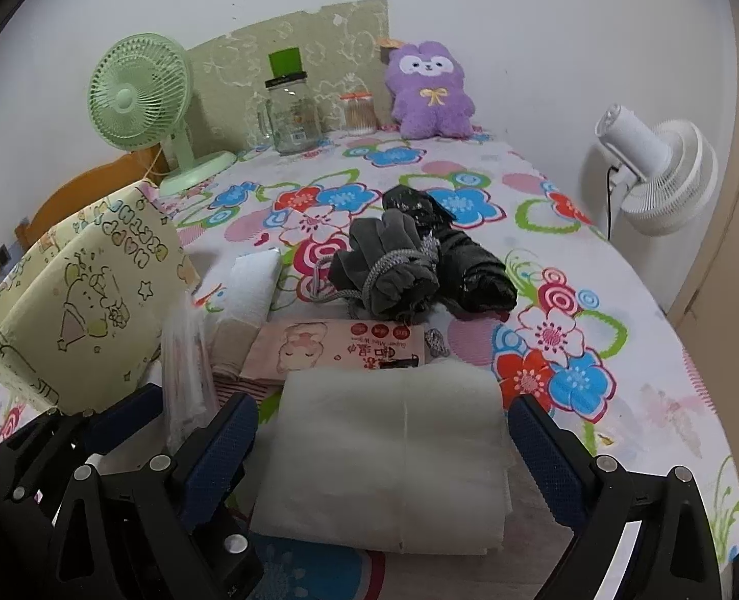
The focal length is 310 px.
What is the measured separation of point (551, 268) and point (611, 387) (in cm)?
9.5

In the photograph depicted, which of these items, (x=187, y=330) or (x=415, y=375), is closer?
(x=415, y=375)

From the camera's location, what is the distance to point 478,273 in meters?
0.147

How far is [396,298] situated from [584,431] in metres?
0.108

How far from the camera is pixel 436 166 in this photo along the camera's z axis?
0.345 m

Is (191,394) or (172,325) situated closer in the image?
(191,394)

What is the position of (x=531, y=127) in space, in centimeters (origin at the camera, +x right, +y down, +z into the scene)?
(34.5, -37.6, 53.9)

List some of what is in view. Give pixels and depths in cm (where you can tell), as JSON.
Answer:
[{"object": "pink wipes pack", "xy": [334, 349], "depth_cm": 15.0}, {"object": "white fan", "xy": [661, 168]}, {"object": "folded white cloth", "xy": [390, 454], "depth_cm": 9.4}, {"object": "green fan", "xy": [140, 97]}, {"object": "white tissue pack", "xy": [250, 285], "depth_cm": 19.0}]

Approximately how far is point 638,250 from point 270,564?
1.129 metres

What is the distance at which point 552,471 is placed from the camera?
69mm

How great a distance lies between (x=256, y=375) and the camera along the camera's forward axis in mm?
150

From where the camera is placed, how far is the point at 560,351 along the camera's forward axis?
14.0 centimetres

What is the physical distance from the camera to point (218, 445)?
0.080 m

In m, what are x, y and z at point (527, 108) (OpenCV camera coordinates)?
(0.328, -0.408, 0.513)

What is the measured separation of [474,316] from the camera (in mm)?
165

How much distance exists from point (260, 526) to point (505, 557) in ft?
0.294

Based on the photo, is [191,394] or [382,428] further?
[191,394]

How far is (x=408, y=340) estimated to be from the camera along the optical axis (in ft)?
0.502
